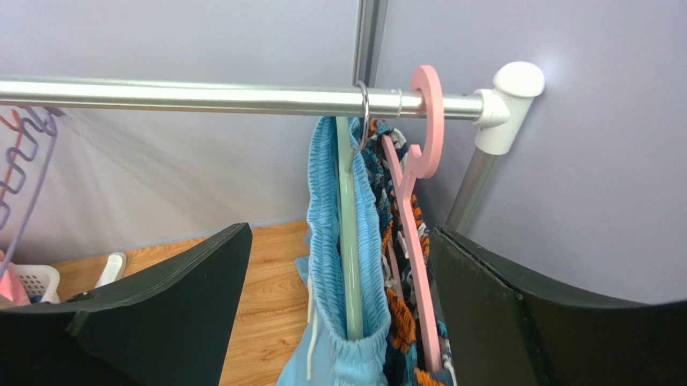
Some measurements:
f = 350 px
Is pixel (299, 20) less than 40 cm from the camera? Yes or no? no
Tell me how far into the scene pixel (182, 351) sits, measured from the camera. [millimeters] 89 mm, roughly.
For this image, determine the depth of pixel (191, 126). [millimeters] I'd estimate 560 mm.
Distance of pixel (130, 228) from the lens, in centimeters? Roughly 69.9 cm from the viewpoint.
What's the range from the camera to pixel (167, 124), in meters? That's 0.547 m.
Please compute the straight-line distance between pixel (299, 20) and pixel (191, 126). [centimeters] roughly 24.2 cm
